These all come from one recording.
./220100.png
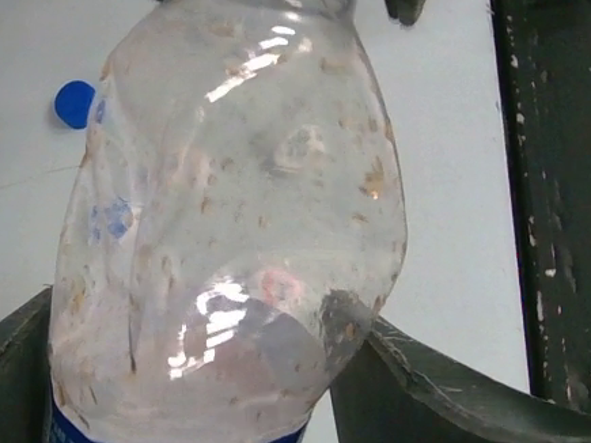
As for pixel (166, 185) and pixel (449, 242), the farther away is pixel (449, 242).
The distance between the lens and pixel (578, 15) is 13.3 inches.
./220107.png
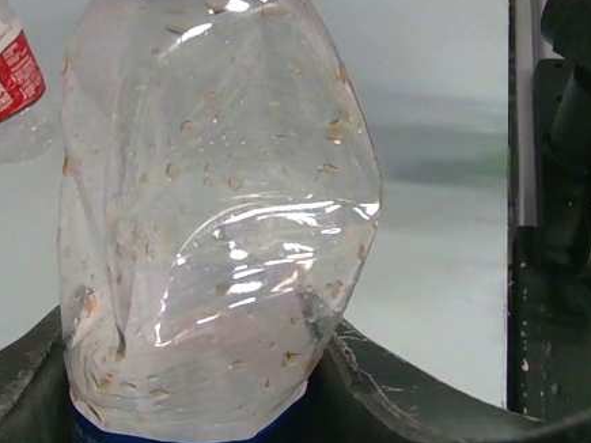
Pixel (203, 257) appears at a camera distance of 3.4 inches.
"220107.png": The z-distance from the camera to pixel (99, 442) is 3.2 inches.
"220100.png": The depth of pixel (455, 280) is 12.5 inches.
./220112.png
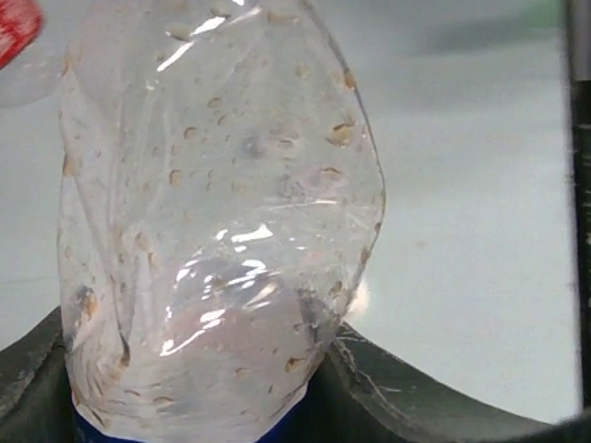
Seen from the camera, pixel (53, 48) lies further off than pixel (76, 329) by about 15.2 inches.
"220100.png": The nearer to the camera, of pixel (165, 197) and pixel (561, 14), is pixel (165, 197).
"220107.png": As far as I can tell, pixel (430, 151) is 17.4 inches from the camera.
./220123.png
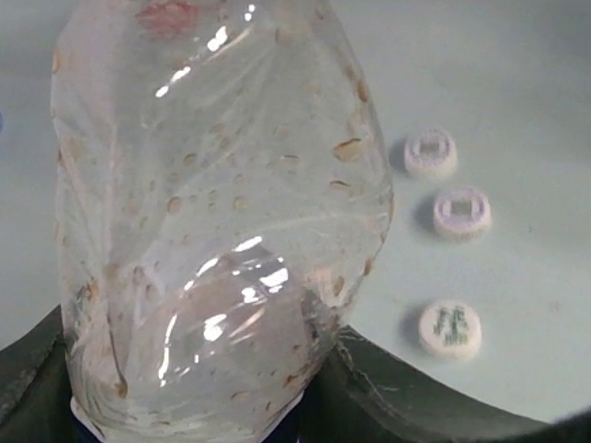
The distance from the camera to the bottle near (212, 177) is 3.3 inches.
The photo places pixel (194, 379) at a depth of 3.3 inches.
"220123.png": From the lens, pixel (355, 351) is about 4.0 inches away.
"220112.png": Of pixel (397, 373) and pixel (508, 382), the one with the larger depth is pixel (508, 382).
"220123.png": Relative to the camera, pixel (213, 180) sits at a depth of 3.3 inches.
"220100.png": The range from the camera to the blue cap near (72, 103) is 14.5 inches.
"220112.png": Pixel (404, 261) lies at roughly 12.7 inches from the camera.
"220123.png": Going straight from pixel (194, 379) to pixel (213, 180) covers 1.1 inches.
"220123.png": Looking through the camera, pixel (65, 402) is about 3.0 inches away.
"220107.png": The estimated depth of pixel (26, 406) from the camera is 2.9 inches.
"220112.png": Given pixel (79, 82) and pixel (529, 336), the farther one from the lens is pixel (529, 336).
